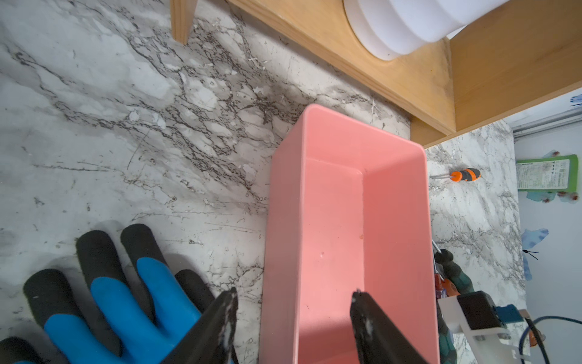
How far should the end effector advance along its axis to be level with the pink box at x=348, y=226 (inches)?
Approximately 6.0 in
Where does the pink box sit laterally compared with the fingertips (inches)?
2.9 in right
